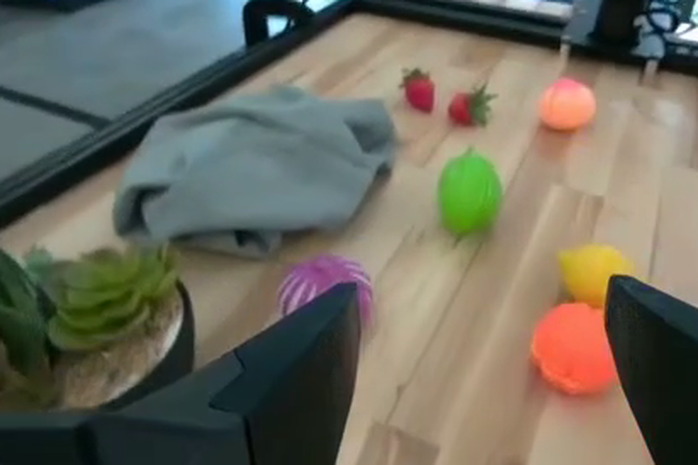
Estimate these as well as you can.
Splitting the image with a vertical line between the purple striped ball and the yellow lemon, is the yellow lemon in the right or left part? Return JSON.

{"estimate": "right"}

If you traced a finger across the picture starting from its left side, would it hit the purple striped ball after the yellow lemon? Return JSON.

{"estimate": "no"}

